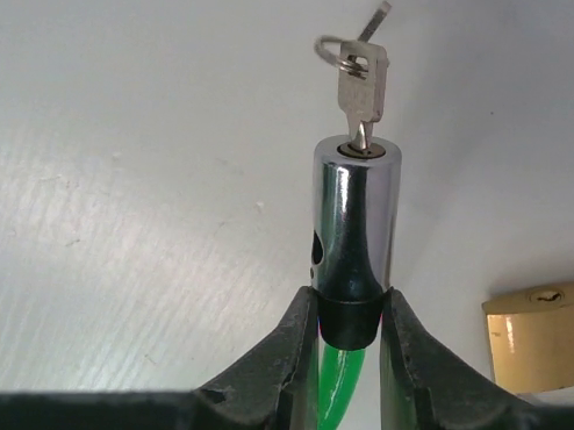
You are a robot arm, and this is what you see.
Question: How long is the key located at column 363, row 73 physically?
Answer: around 2.5 cm

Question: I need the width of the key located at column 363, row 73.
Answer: around 1.1 cm

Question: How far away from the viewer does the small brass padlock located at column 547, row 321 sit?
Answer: around 18.9 cm

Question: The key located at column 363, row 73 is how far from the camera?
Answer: around 11.8 cm

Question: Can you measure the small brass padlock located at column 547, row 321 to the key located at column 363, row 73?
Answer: around 12.2 cm

